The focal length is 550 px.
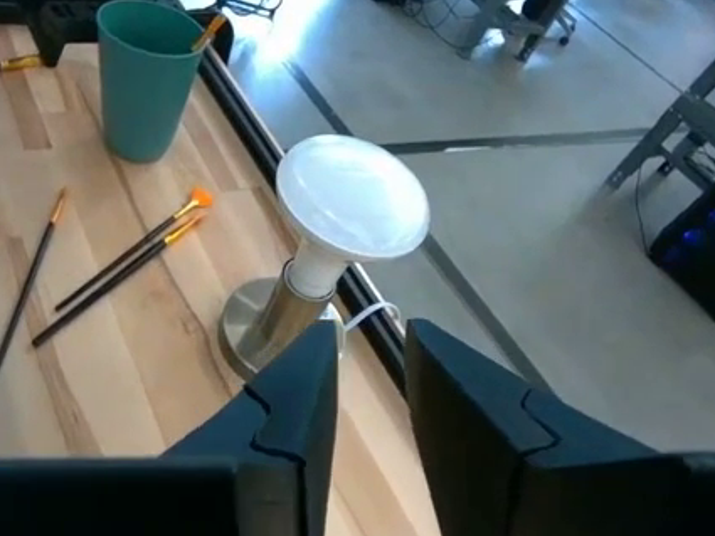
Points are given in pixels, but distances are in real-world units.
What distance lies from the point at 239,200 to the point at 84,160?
0.142 metres

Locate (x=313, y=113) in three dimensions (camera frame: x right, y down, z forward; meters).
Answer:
(-0.187, -0.656, 2.297)

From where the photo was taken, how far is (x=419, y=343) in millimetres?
95

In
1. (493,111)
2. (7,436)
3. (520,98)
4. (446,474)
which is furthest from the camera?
(520,98)

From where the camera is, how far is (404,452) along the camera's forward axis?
0.410 m

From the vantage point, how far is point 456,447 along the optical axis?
0.078 m

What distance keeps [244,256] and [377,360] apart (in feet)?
0.476

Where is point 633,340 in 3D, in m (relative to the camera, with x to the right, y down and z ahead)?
(1.014, 0.266, 2.069)

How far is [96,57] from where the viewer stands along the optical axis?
577 millimetres

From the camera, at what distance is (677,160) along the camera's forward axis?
9.010 ft

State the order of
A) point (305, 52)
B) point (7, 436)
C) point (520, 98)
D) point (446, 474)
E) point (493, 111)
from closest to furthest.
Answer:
1. point (446, 474)
2. point (7, 436)
3. point (305, 52)
4. point (493, 111)
5. point (520, 98)

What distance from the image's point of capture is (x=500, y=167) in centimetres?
256.8

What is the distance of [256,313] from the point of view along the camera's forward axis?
416 millimetres

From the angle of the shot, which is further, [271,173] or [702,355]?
[702,355]

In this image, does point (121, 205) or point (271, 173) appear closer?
point (121, 205)

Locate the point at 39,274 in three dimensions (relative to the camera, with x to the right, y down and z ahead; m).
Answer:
(-0.232, 0.005, 0.386)

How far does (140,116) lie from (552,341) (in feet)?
5.609

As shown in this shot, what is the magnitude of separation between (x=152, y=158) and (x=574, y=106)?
3.395 meters

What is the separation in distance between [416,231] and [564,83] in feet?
12.273

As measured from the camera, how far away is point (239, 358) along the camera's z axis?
0.391m

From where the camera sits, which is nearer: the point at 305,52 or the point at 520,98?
the point at 305,52

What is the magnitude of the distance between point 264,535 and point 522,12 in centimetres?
389.9

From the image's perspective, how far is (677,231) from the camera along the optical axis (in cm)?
240.5
